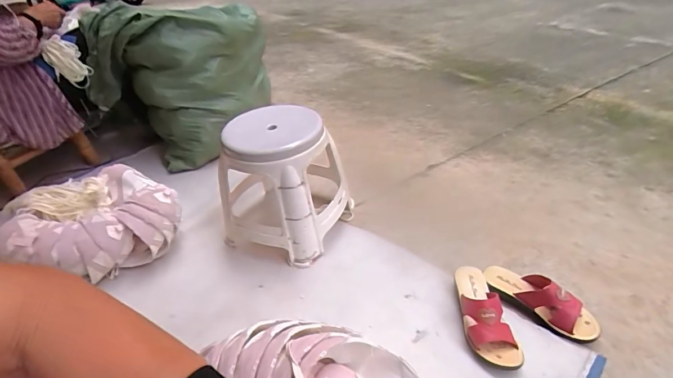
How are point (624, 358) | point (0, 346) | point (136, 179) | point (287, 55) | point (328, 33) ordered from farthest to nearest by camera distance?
point (328, 33) → point (287, 55) → point (136, 179) → point (624, 358) → point (0, 346)

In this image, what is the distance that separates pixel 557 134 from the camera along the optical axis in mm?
1352

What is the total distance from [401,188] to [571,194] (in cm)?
47.3

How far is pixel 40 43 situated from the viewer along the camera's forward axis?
1174 millimetres

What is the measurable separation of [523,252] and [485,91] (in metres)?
1.026

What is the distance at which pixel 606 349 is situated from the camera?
2.384 feet

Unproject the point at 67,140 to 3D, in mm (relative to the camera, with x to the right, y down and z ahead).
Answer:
(-939, -170, 1352)

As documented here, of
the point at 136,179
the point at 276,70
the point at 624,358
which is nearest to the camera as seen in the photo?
the point at 624,358

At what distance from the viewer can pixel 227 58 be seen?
1266 mm

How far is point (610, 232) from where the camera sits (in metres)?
0.983

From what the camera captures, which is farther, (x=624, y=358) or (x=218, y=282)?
(x=218, y=282)

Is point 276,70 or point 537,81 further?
point 276,70

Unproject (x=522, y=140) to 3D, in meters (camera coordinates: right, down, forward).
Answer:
(0.642, -0.166, 1.337)

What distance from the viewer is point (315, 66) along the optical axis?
213.0 cm

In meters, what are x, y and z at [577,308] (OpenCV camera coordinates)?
(0.464, 0.231, 0.747)

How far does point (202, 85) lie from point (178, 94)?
81mm

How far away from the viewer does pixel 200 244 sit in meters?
1.057

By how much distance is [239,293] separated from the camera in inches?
36.62

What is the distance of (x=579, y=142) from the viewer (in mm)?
1287

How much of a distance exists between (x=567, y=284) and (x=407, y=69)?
1421 millimetres

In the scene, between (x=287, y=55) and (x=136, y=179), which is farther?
(x=287, y=55)

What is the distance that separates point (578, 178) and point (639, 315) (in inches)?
18.52

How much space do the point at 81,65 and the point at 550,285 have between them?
1439 mm
